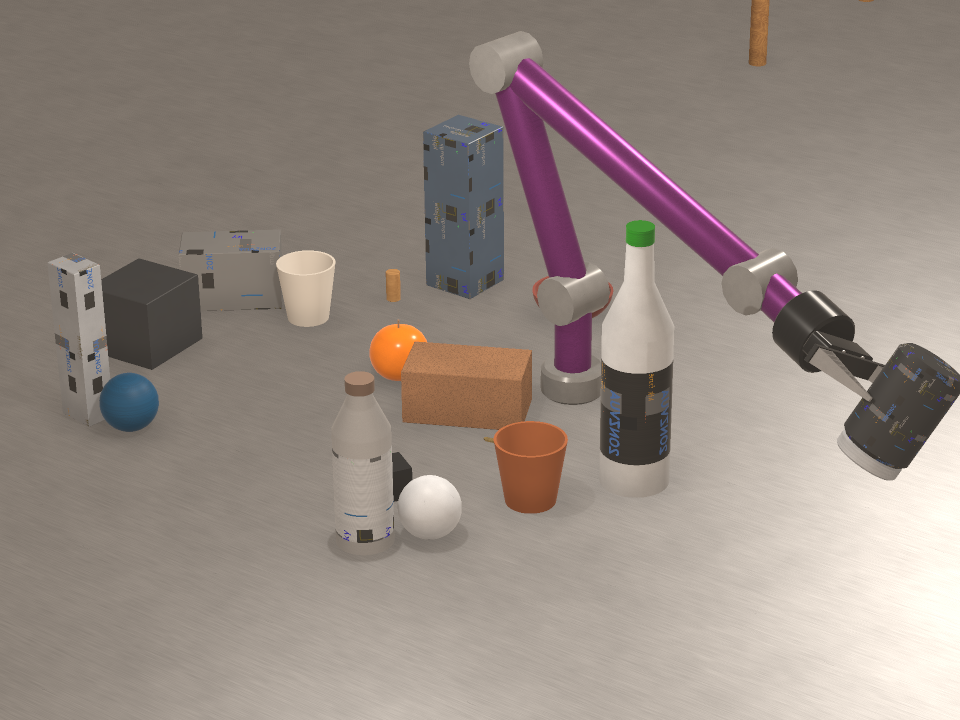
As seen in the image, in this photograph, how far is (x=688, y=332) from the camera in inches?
111.69

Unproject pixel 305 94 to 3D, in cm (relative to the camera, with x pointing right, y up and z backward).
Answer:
(-26.9, 40.9, -357.6)

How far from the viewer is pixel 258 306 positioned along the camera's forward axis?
2.901m

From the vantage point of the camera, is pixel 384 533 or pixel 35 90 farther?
pixel 35 90

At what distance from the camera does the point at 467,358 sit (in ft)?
8.647

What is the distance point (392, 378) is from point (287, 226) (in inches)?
19.40

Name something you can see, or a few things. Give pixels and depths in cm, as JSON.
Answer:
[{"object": "bottle", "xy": [636, 377], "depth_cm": 242.0}, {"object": "cup", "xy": [306, 286], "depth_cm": 282.5}]

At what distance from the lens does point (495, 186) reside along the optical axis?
2900 mm

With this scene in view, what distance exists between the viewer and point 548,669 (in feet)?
7.232

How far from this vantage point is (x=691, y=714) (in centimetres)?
213.8

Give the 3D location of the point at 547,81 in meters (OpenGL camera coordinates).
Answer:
(0.075, 0.308, -2.566)

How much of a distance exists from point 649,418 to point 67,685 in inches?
26.34

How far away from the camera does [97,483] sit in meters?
2.524

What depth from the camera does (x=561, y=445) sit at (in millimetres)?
2463

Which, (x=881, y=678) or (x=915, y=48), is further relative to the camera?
(x=915, y=48)

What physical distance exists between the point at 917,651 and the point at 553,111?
72.9cm

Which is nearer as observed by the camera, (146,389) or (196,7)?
(146,389)

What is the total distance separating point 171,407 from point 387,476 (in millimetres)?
414
